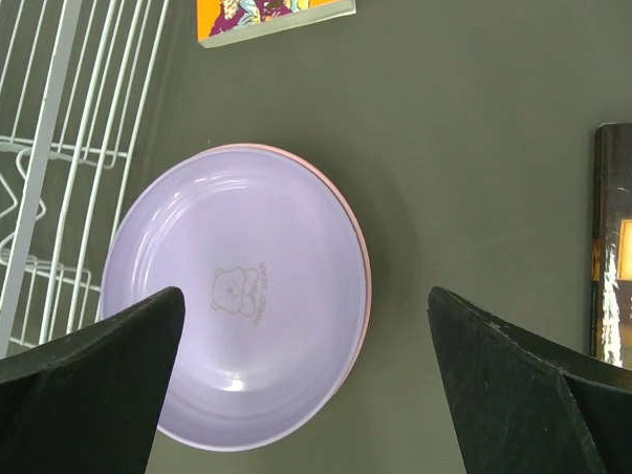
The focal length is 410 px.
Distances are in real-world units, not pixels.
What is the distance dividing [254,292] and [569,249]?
210mm

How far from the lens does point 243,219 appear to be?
0.993 ft

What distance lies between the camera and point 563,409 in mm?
70

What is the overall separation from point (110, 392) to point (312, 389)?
178mm

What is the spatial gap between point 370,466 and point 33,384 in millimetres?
258

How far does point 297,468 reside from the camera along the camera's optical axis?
0.289 meters

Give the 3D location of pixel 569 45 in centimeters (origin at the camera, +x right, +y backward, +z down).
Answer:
(16.4, -26.4, -12.4)

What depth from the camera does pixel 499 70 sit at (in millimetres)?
275

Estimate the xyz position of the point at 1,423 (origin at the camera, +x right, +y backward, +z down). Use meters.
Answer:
(-0.048, -0.061, 0.028)

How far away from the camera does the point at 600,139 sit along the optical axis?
0.812 ft

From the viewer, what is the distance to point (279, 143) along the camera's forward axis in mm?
316

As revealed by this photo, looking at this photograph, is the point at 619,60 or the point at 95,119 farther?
the point at 95,119

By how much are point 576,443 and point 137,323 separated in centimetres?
10.1

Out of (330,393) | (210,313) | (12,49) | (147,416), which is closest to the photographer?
(147,416)

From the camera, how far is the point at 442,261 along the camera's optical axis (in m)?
0.274

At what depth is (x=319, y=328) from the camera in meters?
0.276

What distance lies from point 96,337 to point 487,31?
11.77 inches

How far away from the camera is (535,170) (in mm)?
263

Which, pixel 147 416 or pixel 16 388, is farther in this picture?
pixel 147 416

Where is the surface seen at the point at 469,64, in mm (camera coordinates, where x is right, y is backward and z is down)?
(105, -281, -119)

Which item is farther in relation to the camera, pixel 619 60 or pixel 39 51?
pixel 39 51

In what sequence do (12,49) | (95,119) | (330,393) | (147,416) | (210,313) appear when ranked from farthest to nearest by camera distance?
(12,49)
(95,119)
(210,313)
(330,393)
(147,416)

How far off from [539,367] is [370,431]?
0.225m
